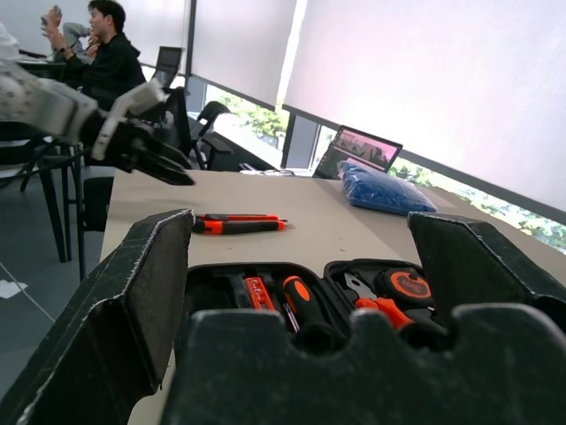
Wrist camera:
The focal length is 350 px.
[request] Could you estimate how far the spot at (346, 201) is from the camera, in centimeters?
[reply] 67.3
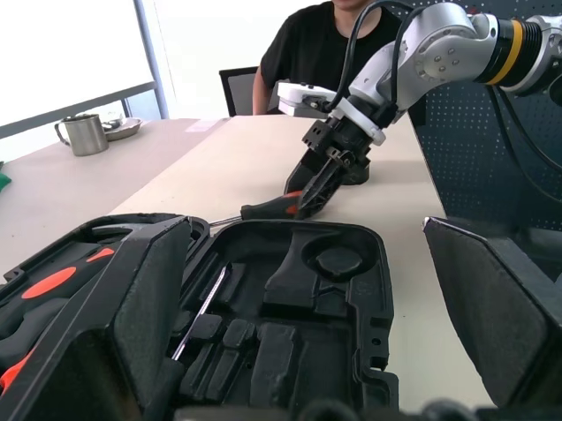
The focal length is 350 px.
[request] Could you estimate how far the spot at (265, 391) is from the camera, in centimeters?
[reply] 16.8
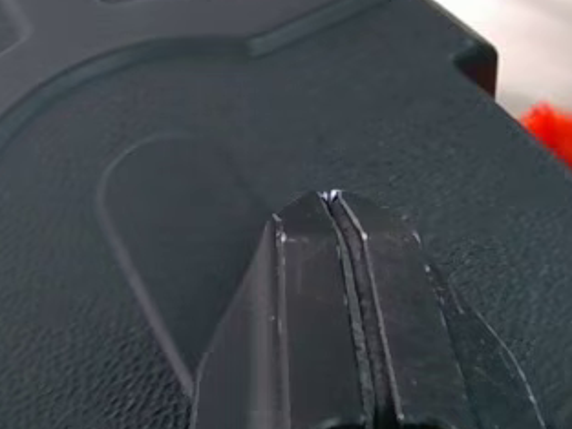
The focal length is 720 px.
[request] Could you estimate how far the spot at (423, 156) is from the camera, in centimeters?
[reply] 11.2
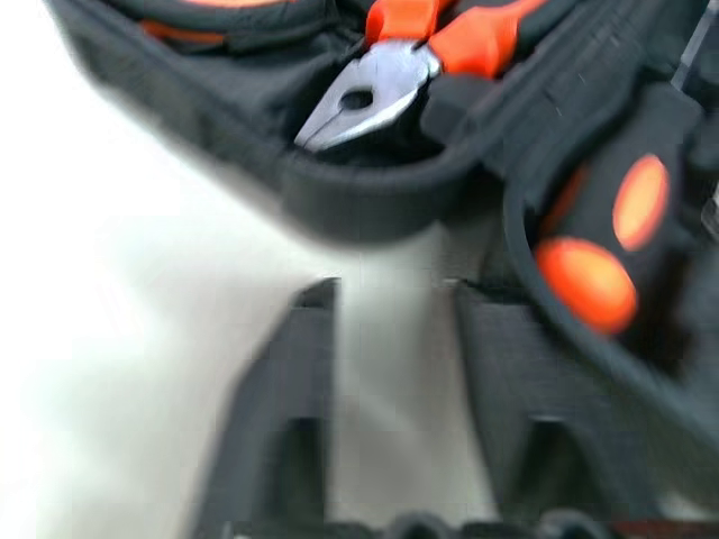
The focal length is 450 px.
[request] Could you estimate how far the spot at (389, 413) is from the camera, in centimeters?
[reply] 9.4
